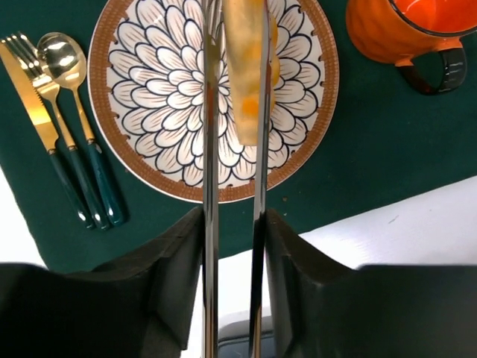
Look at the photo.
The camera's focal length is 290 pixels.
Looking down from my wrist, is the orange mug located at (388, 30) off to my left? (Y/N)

N

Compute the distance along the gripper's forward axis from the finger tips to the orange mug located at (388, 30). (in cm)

13.1

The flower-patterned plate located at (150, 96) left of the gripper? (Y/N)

Y

